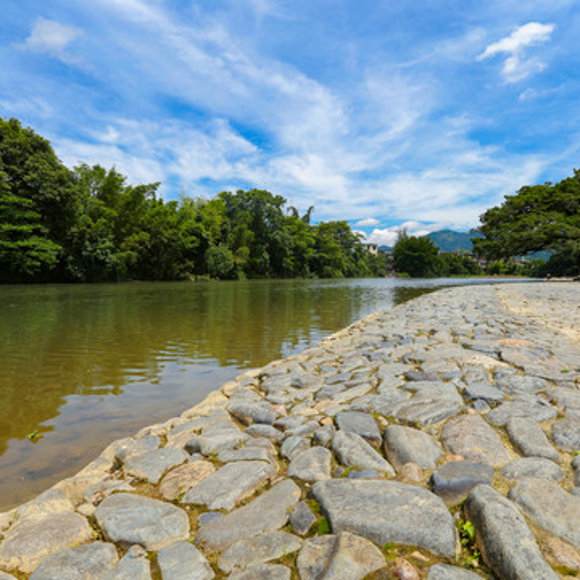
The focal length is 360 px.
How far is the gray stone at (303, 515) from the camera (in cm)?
147.3
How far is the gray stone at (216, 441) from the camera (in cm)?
225.8
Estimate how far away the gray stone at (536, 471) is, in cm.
169.5
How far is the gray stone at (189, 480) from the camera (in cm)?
190.0
